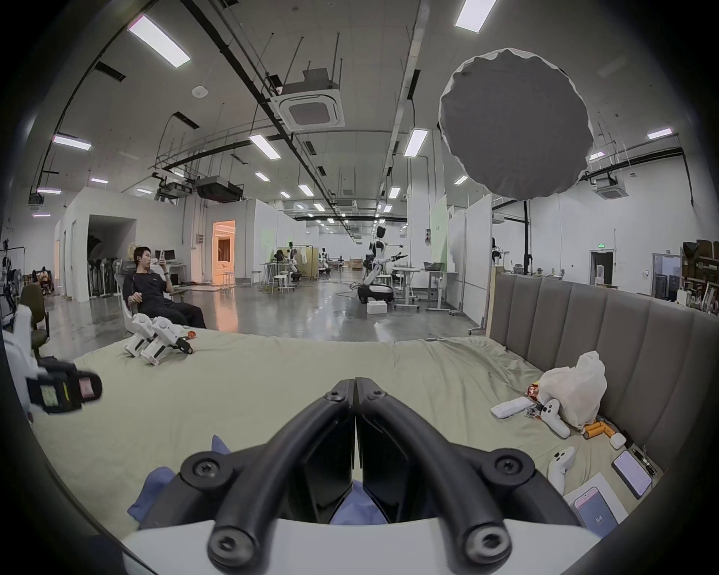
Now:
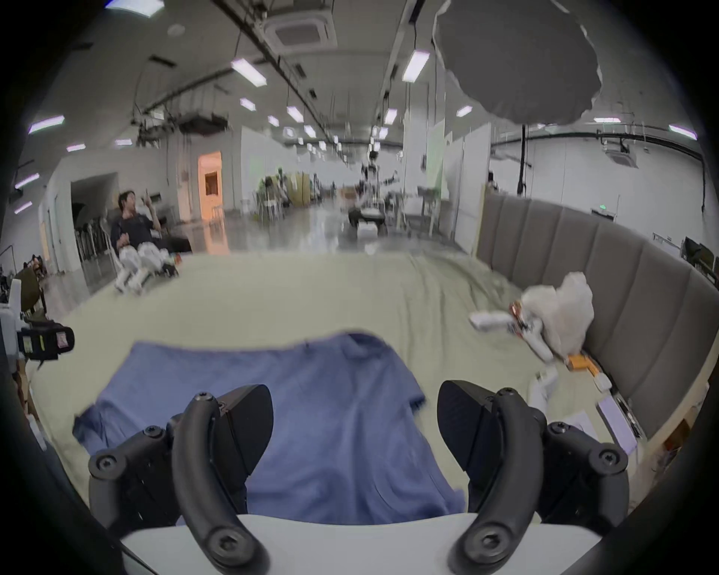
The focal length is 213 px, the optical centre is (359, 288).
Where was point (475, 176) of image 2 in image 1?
[478, 245]
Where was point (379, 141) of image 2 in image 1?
[384, 216]
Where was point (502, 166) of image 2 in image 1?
[502, 229]
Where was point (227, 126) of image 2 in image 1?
[242, 197]
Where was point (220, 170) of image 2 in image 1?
[233, 238]
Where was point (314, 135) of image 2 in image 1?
[322, 209]
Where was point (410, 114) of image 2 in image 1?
[412, 188]
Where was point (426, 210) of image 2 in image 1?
[433, 283]
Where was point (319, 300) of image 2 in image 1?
hidden
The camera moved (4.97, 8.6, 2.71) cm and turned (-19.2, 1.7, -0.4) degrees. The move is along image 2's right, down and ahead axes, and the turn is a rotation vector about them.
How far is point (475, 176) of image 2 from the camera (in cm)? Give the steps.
In image 1: (478, 245)
Lens distortion: too large to triangulate
Depth by eye ≈ 228.5 cm
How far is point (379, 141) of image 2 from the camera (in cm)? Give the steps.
In image 1: (384, 216)
Lens distortion: too large to triangulate
Depth by eye ≈ 588.3 cm
